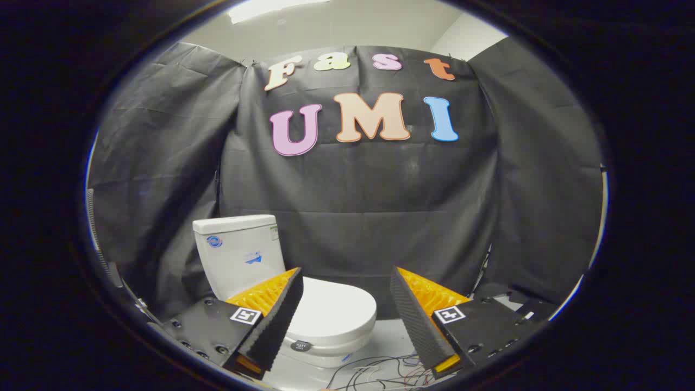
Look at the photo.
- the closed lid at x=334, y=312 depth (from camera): 37.3 cm
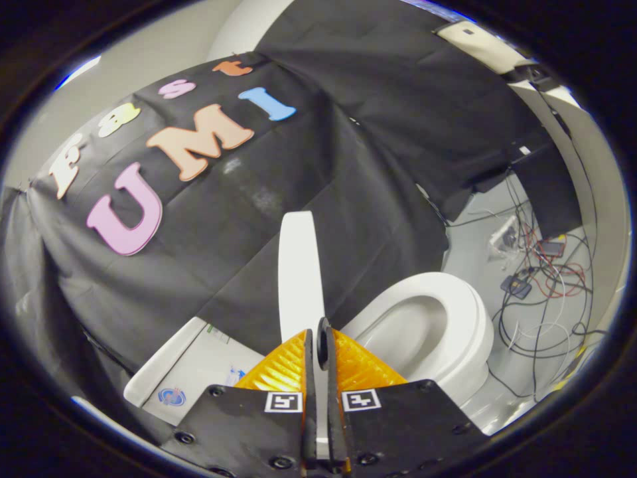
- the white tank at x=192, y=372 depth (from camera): 24.6 cm
